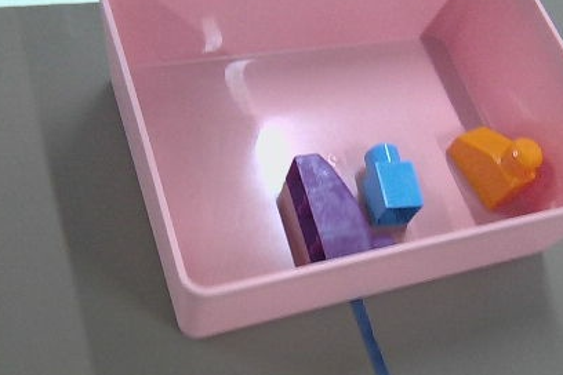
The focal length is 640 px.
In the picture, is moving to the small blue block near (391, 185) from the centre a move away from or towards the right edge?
Towards.
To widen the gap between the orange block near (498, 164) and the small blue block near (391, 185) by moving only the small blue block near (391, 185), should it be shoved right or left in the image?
Left.
